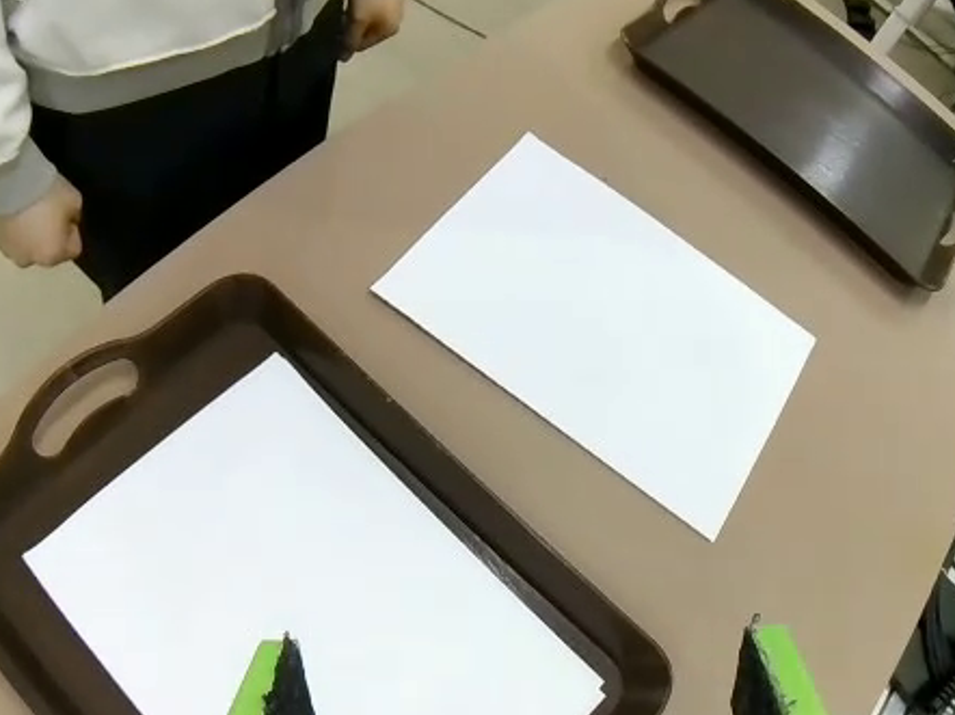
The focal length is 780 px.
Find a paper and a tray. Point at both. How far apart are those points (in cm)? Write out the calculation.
Paper: at (586, 307), depth ≈ 57.4 cm
Tray: at (746, 57), depth ≈ 75.3 cm
Offset across the image ≈ 37.2 cm
Depth offset = 75.3 − 57.4 = 17.9 cm
Distance = √(offset across the image² + depth offset²) = √(37.2² + 17.9²) = 41.3 cm
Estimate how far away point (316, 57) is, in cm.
65.8
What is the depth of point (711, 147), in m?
0.682
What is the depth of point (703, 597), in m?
0.514
